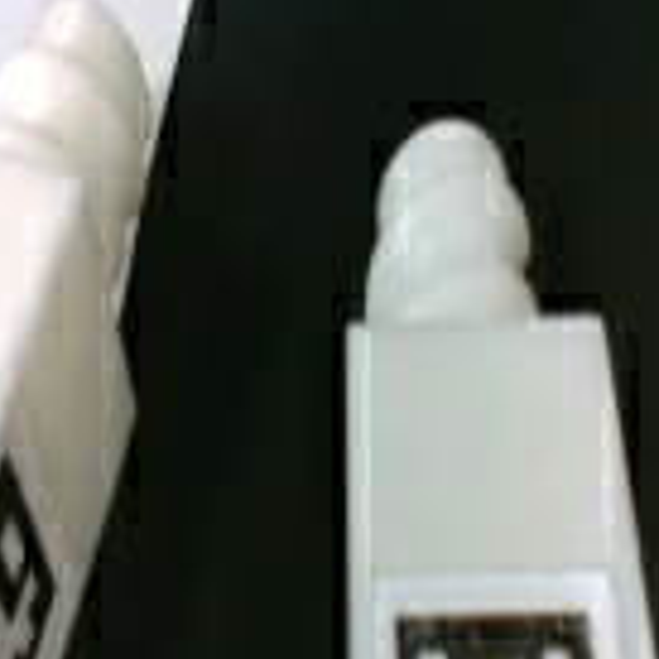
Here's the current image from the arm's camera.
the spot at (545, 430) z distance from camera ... 8.2 centimeters
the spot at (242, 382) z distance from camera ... 12.4 centimeters
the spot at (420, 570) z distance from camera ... 7.7 centimeters
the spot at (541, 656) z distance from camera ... 7.3 centimeters
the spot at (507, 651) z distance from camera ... 7.4 centimeters
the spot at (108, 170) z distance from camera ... 11.4 centimeters
